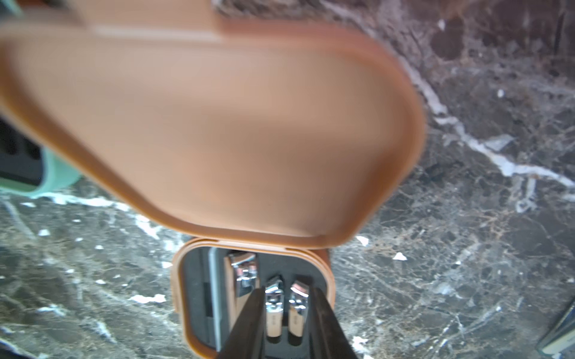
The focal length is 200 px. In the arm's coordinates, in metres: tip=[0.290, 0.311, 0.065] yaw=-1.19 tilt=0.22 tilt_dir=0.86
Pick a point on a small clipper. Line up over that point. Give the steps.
Small clipper: at (274, 288)
Spot straight below the gripper: (291, 258)
Offset right in the picture ≈ -0.011 m
Offset up in the picture ≈ -0.025 m
Picture right, in the arm's axes = (cos(yaw), sin(yaw)) = (cos(-1.19), sin(-1.19)) = (0.372, -0.928)
Picture up, in the arm's axes = (-sin(yaw), cos(yaw)) = (0.928, 0.372)
Move = offset right × picture right + offset up × picture up = -0.011 × (0.372, -0.928) + (-0.025) × (0.928, 0.372) = (-0.027, 0.001) m
New position = tip + move = (0.290, 0.311) + (-0.027, 0.001) = (0.263, 0.312) m
Distance to move = √((-0.027)² + 0.001²) = 0.027 m
Lined up to begin with (within 0.02 m)? 0.027 ≥ 0.02, so no
